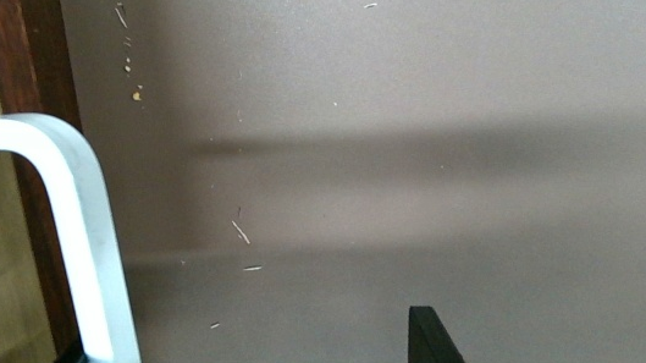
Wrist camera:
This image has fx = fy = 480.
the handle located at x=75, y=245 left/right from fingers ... 0.04 m to the left
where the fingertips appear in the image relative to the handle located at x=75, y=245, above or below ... below
